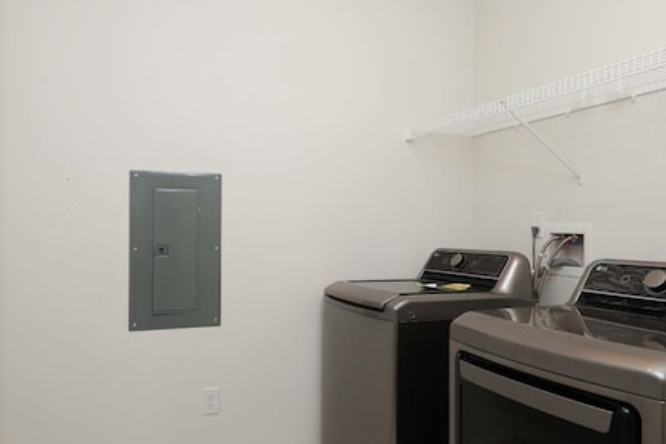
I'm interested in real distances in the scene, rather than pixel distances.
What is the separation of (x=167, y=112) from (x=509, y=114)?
143 cm

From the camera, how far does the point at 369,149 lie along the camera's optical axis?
7.86 feet

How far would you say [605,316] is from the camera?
1370 millimetres

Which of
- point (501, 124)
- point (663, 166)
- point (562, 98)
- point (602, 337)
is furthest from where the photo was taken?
point (501, 124)

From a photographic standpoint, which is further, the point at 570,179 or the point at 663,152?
the point at 570,179

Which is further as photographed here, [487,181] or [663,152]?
[487,181]

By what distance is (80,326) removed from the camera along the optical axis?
191 cm

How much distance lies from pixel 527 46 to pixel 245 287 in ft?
5.42

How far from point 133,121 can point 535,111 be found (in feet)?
5.53

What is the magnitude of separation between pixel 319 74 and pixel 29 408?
183 centimetres

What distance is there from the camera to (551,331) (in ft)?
3.70

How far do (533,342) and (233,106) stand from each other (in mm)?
1570

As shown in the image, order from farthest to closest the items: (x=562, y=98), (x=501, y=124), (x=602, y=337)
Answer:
1. (x=501, y=124)
2. (x=562, y=98)
3. (x=602, y=337)

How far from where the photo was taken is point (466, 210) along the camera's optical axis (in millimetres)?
2591

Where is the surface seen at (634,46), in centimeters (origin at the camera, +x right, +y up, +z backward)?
(105, 61, -175)

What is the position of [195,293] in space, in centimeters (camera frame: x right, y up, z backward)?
(-58, -30, -207)

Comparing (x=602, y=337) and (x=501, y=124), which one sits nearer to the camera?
(x=602, y=337)

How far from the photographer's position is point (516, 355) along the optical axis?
3.75 ft

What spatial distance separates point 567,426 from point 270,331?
139 cm

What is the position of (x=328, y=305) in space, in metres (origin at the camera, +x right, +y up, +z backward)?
(-0.02, -0.36, -2.13)

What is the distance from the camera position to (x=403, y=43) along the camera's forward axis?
247cm

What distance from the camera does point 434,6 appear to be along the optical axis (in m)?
2.54

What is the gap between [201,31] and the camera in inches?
82.9
